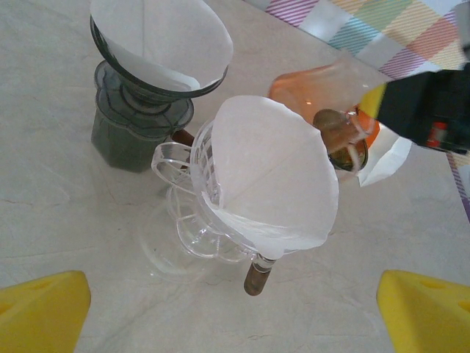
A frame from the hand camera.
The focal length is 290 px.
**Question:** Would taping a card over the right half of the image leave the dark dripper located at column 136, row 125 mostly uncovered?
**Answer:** Yes.

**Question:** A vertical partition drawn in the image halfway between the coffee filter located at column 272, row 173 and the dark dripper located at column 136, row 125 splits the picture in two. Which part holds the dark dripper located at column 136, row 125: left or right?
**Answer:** Left.

